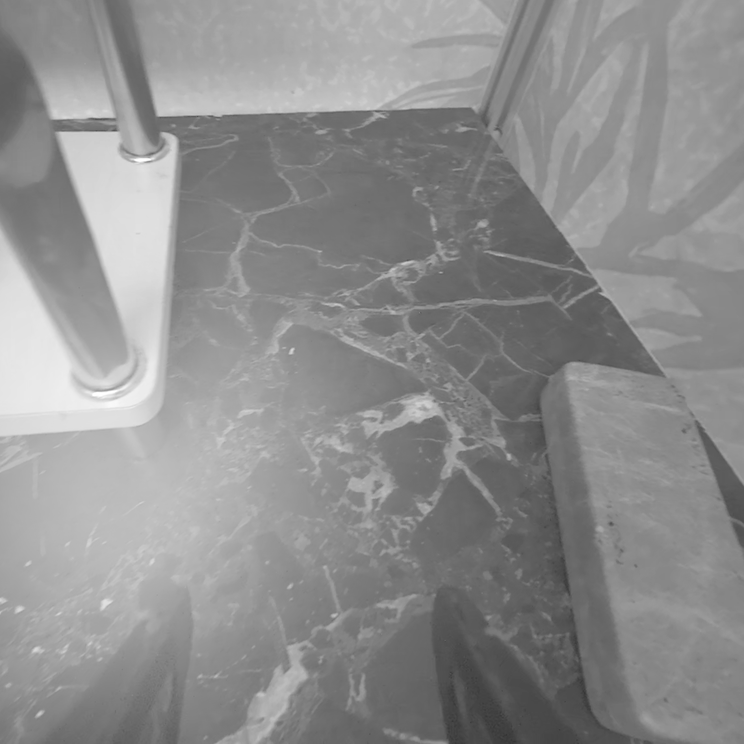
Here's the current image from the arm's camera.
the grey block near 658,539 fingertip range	194 mm
